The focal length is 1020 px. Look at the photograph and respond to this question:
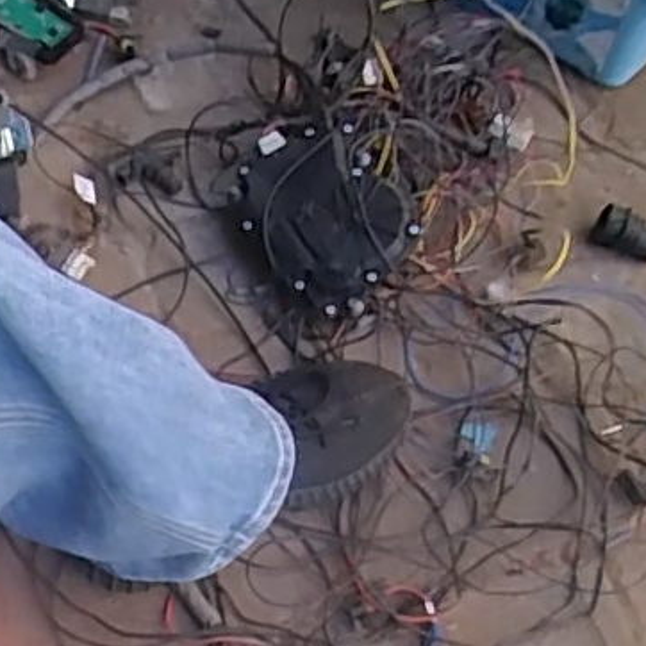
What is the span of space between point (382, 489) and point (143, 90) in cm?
44.0

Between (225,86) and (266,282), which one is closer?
(266,282)

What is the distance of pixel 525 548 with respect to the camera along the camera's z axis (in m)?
0.731

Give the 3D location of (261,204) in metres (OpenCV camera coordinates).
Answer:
(-0.051, -0.096, 0.831)

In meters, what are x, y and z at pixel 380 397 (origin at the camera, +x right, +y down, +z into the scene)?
(0.040, 0.053, 0.736)

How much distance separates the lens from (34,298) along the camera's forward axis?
408 millimetres

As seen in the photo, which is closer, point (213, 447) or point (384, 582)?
point (213, 447)

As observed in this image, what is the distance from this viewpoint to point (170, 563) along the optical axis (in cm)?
60.7

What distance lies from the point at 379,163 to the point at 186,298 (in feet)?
0.632

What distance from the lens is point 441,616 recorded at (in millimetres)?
699

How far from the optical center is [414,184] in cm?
86.3

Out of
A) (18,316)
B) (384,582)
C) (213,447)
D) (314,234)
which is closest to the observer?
(18,316)

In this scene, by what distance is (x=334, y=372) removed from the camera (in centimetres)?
74.8

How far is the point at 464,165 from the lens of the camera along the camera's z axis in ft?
2.874

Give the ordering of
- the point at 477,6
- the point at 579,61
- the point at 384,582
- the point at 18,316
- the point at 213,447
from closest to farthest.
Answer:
the point at 18,316 → the point at 213,447 → the point at 384,582 → the point at 477,6 → the point at 579,61

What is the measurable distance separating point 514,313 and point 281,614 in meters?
0.304

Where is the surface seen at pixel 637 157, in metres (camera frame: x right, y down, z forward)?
(0.279, -0.147, 0.957)

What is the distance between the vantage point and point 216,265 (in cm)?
85.3

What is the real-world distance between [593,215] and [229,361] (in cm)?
35.2

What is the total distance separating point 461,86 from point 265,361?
0.308 m

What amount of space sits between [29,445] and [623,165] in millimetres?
646

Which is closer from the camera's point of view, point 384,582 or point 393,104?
point 384,582

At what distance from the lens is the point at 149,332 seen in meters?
0.514
